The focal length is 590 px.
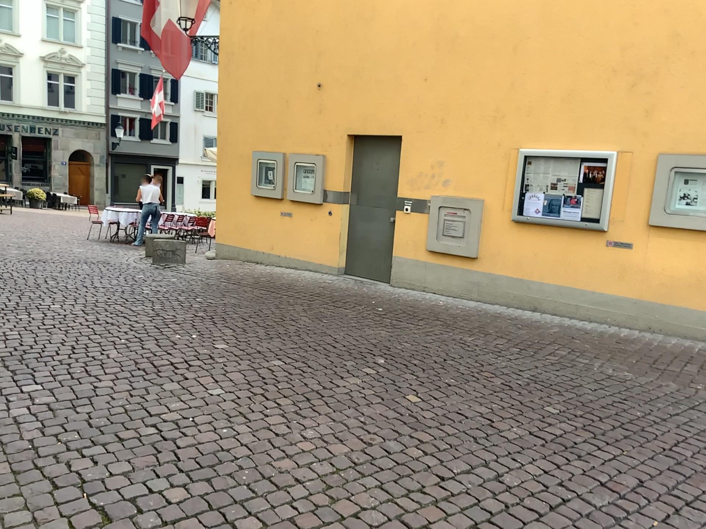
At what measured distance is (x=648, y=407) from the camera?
3.98 m

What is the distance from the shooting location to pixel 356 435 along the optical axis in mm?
3215

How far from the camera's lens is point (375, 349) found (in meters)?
4.95

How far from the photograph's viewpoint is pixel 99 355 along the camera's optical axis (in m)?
4.22

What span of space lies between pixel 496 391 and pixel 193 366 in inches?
84.0

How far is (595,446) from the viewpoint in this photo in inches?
129

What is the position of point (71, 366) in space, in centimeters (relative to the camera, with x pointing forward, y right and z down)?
(394, -185, 68)

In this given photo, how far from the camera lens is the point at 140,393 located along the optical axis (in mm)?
3527

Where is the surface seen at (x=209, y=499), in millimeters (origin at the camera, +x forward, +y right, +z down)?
(2459, -576, 980)

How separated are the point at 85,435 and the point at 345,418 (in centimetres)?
139

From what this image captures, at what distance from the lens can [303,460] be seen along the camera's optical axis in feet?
9.43

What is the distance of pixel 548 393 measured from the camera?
4.14 meters

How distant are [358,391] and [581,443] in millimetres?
1395

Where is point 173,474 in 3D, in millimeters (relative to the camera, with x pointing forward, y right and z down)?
(2629, -776, 936)

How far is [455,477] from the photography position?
2.81 meters
